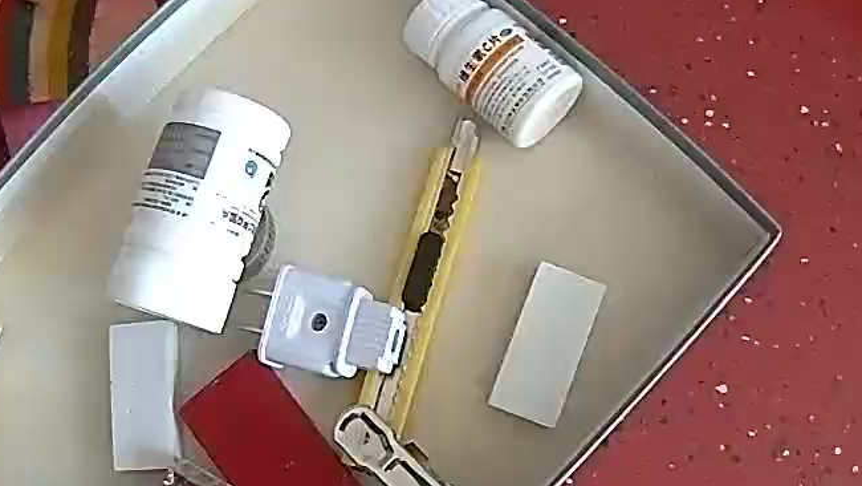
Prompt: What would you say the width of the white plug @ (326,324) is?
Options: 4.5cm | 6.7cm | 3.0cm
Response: 3.0cm

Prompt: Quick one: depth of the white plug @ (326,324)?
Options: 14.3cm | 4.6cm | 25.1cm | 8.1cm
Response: 25.1cm

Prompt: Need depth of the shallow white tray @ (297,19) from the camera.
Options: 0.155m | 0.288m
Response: 0.288m

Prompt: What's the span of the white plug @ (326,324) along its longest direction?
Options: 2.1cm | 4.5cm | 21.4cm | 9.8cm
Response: 4.5cm

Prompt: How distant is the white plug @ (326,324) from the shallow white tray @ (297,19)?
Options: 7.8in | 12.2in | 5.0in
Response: 5.0in

